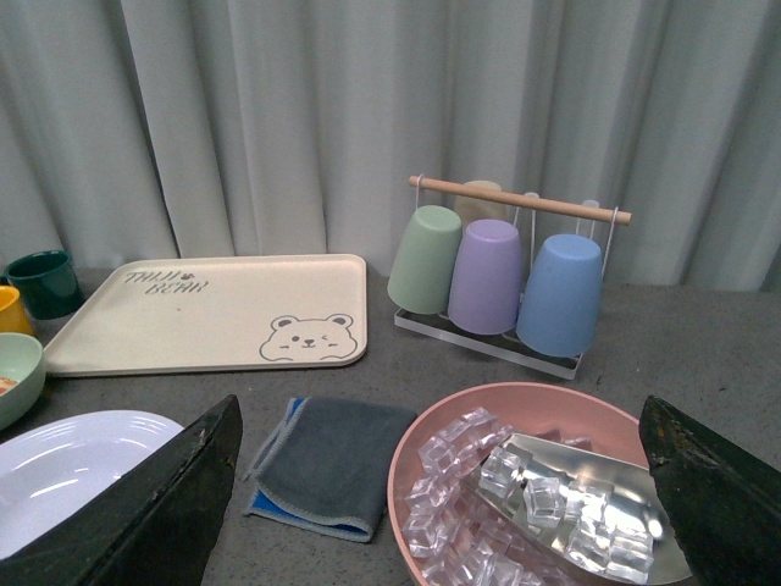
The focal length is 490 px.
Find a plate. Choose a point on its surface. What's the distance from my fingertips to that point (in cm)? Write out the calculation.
Where the fingertips would meet: at (429, 408), depth ~ 10.0 cm
Plate: at (237, 311), depth ~ 64.7 cm
Ahead = object depth - fingertip depth = 64.7 - 10.0 = 54.7 cm
Right of the fingertips ~ -21.3 cm
Down from the fingertips ~ -0.5 cm
Distance = sqrt(ahead**2 + right**2 + down**2) = sqrt(54.7**2 + (-21.3)**2 + (-0.5)**2) = 58.7 cm
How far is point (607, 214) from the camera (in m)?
0.49
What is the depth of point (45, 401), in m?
0.51
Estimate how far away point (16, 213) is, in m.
0.71
